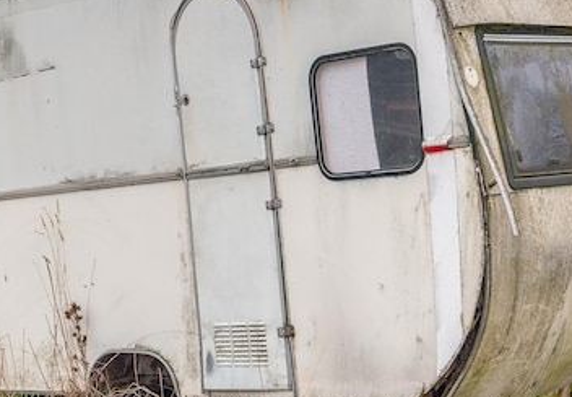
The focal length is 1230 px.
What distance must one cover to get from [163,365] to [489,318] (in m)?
2.13

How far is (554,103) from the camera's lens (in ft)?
18.7

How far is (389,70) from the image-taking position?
5.58 metres

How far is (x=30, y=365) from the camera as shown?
295 inches

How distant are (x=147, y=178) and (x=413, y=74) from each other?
1.84 m

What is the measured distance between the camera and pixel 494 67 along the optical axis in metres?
5.49

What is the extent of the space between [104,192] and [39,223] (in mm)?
639

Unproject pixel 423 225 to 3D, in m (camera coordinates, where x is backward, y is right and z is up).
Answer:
(-5.45, 0.61, -0.12)

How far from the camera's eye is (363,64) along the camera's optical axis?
18.6ft

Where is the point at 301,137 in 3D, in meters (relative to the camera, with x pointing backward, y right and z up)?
(-5.92, 0.07, 0.29)

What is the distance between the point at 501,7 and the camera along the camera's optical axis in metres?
5.60

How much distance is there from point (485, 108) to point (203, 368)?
2.10 m

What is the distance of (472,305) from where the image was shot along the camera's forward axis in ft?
17.2

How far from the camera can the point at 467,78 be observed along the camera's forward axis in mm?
5306

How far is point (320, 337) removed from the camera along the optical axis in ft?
19.3

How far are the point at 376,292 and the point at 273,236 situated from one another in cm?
66

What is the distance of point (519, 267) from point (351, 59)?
1256mm

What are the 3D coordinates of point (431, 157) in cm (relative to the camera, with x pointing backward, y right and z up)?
(-539, 64, 18)
